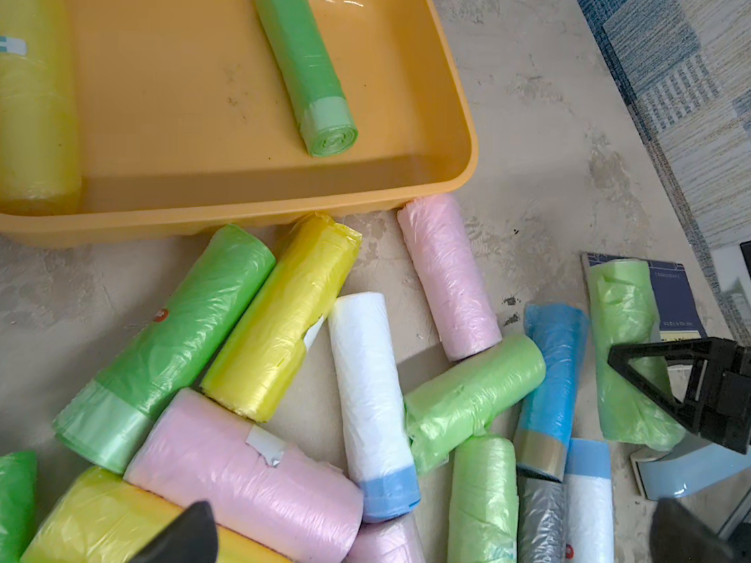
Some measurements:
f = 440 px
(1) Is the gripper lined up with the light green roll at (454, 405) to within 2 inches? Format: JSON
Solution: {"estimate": false}
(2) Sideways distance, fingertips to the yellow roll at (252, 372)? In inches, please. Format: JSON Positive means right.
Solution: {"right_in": -4}
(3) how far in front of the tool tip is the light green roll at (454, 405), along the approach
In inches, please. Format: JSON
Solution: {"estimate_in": 7}
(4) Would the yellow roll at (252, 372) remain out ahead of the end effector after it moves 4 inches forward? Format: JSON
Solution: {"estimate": true}
